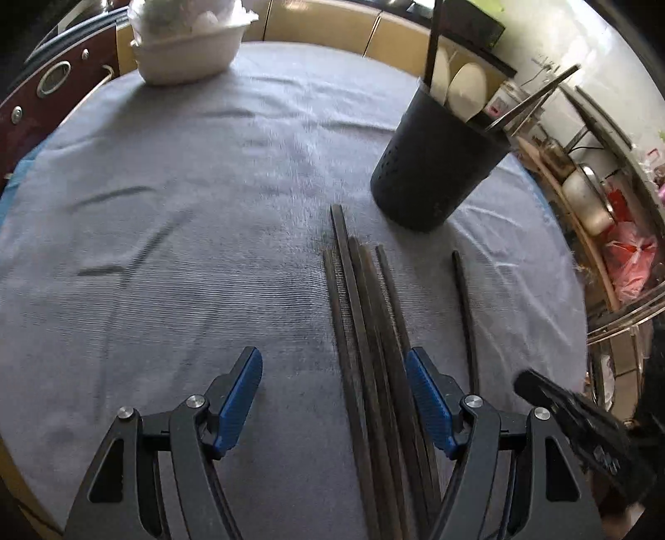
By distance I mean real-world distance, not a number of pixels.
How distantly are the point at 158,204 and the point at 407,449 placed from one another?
9.29 inches

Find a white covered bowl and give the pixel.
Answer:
[187,50]

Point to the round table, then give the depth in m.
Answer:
(124, 207), 0.140 m

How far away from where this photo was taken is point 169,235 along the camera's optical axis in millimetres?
143

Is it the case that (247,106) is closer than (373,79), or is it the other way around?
(247,106)

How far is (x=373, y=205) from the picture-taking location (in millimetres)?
197

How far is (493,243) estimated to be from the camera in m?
0.225

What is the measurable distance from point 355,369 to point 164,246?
0.143 meters

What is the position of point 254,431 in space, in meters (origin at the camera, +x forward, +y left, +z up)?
(0.114, 0.041, -0.077)

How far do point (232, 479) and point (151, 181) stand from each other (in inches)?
8.46

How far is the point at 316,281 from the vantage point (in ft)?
0.516

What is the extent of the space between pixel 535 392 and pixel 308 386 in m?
0.151

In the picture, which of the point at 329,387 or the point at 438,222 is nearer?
the point at 329,387

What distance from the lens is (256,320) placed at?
138 mm

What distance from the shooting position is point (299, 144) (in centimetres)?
20.7

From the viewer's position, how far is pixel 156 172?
159 millimetres

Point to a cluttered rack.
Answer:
[590,199]

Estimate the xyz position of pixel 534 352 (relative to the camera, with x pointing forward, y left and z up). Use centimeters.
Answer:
(18.6, -19.9, -6.6)

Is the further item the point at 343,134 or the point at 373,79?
the point at 373,79

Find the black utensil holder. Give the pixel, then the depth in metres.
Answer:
(432, 174), 0.148 metres

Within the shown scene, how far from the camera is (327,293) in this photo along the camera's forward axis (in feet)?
0.511
